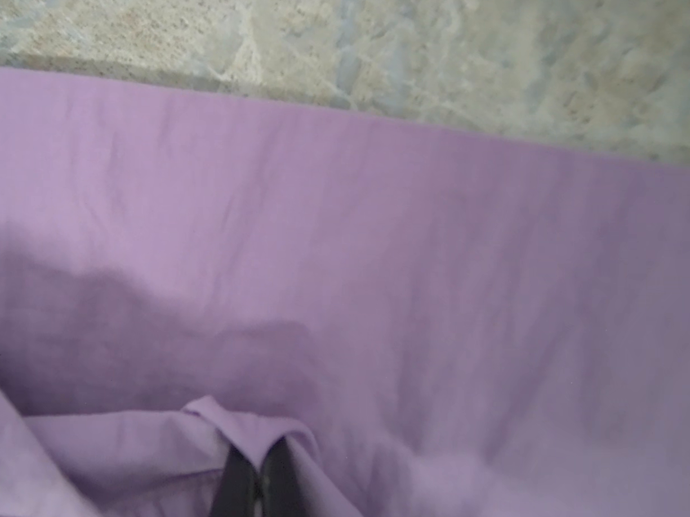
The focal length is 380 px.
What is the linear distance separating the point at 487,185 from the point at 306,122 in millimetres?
46

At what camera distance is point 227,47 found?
3.69 inches

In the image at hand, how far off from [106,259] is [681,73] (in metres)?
0.14

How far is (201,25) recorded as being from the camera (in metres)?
0.09

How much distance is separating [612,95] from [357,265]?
0.218 ft

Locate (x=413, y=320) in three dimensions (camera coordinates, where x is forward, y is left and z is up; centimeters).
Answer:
(10.1, -1.6, -1.4)

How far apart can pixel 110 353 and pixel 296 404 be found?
54 mm

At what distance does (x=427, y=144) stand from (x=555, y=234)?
1.38 inches

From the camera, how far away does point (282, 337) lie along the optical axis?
0.10m

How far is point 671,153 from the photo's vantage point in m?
0.10

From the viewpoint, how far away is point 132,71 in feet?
0.31

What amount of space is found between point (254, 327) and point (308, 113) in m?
0.05

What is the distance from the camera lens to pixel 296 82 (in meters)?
0.10

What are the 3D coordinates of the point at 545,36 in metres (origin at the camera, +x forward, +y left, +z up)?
(0.095, -0.044, 0.047)

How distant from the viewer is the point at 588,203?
10.0 cm

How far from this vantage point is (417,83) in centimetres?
9.6

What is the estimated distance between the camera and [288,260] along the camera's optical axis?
9.9 cm

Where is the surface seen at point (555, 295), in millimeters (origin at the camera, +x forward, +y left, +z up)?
(101, -47, -8)
